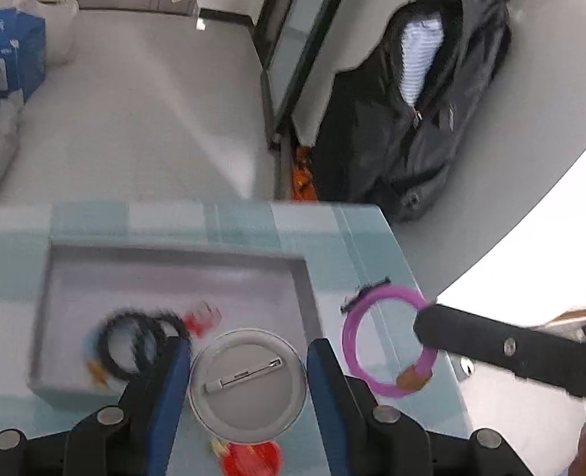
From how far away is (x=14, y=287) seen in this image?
0.208 metres

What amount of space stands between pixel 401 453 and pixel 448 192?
1.801ft

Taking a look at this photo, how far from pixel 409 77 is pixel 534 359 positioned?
0.394 meters

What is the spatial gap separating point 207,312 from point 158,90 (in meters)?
1.220

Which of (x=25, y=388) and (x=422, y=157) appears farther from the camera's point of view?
(x=422, y=157)

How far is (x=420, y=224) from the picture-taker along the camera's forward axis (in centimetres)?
60.7

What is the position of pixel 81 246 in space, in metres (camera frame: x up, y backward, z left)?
(-0.003, -0.196, 0.134)

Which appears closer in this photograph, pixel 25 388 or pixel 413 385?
pixel 413 385

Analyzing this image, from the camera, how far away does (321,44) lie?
868 mm

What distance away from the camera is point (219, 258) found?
0.782 feet

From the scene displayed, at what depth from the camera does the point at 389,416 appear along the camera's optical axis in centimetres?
7.5

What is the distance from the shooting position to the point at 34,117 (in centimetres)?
89.1

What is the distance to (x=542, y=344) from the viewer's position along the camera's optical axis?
97 millimetres

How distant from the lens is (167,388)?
8.4 centimetres

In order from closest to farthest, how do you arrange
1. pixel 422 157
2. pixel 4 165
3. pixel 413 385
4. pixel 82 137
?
pixel 413 385 < pixel 422 157 < pixel 4 165 < pixel 82 137

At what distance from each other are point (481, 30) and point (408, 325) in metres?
0.403

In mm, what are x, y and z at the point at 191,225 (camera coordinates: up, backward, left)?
(11, -309, 91)

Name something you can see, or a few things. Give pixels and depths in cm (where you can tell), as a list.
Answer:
- round badge (248,385): 11.2 cm
- purple bangle (364,305)
- grey box (301,275): 25.5 cm
